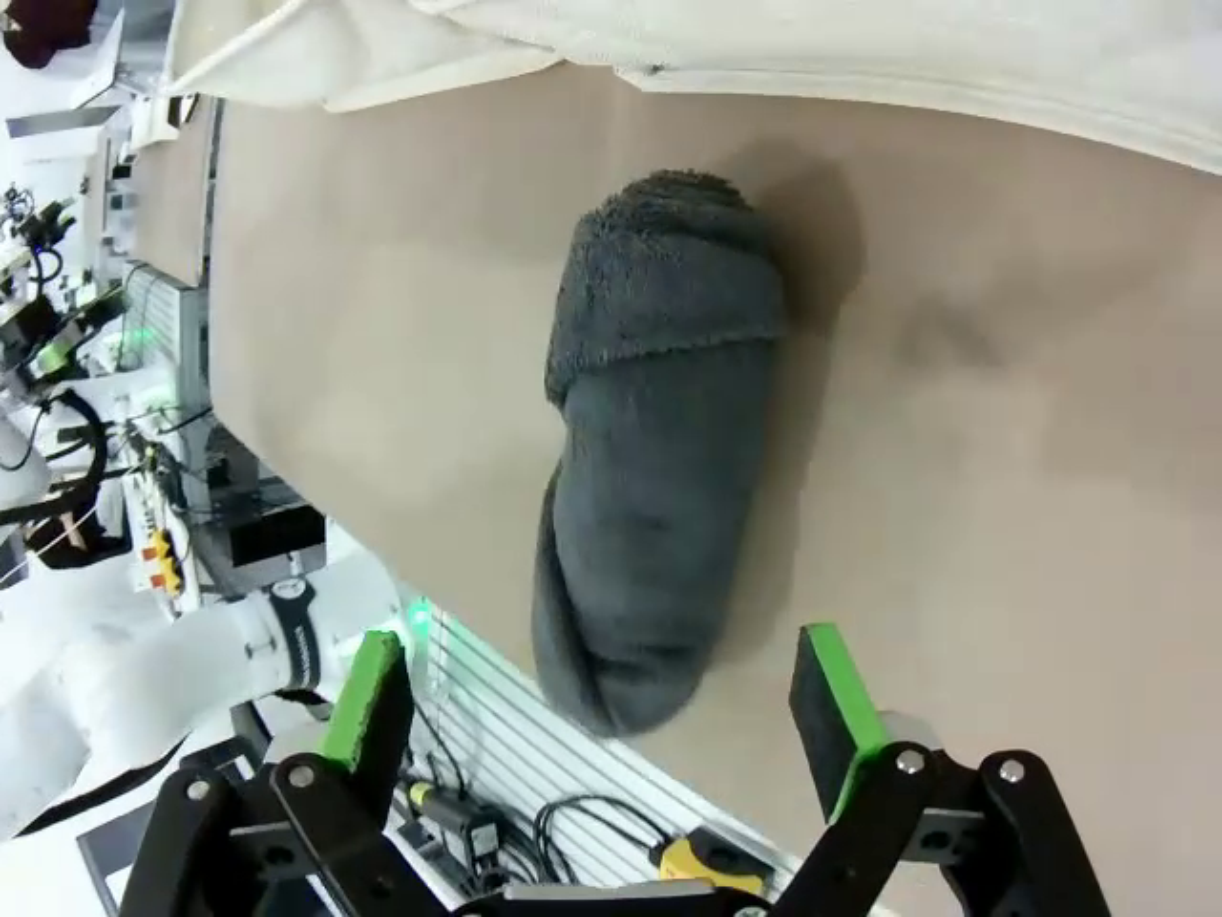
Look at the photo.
With the gripper opened to 4 inches, will the dark grey rolled towel fit between the fingers?
A. Yes B. No
A
Checking: how far is the dark grey rolled towel from my camera right now?
A. 8.4 inches B. 4.7 inches
A
